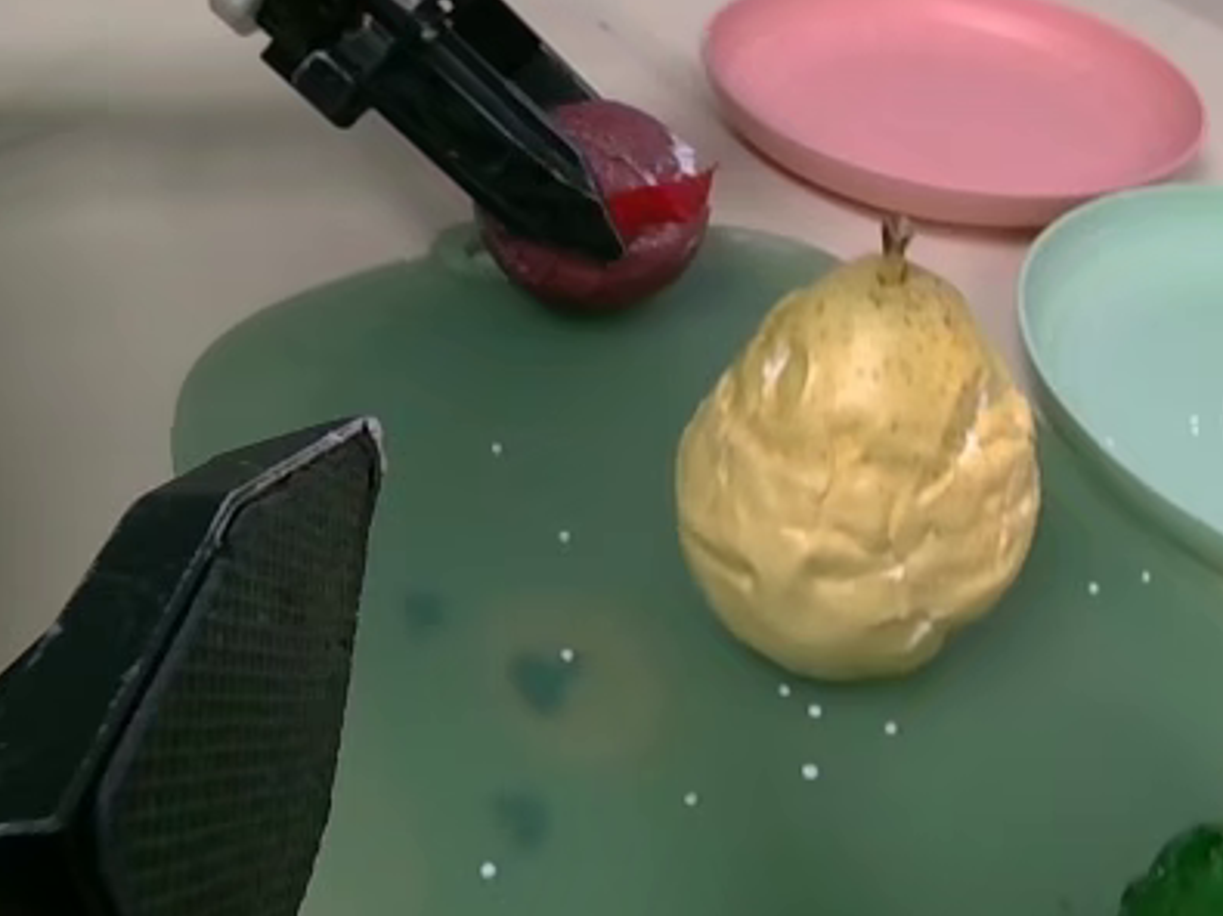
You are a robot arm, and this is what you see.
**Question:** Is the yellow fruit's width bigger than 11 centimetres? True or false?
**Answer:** False

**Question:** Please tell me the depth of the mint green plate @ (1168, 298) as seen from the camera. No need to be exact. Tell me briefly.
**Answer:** Maybe 39 centimetres.

